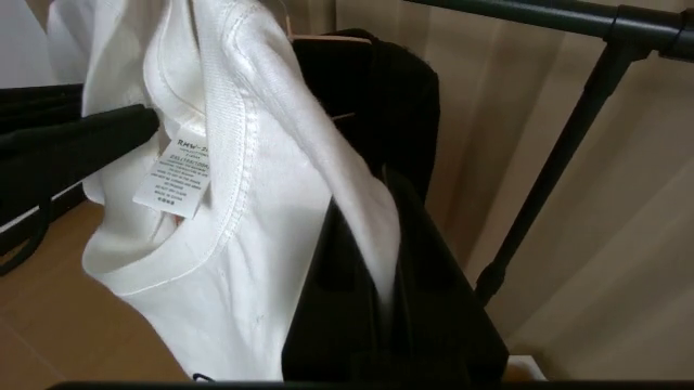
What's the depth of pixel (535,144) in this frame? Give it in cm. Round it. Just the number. 59
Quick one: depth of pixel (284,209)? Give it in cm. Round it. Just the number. 13
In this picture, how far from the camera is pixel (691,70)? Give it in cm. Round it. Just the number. 44
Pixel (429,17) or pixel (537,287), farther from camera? pixel (537,287)
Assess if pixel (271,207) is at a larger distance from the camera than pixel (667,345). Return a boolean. False
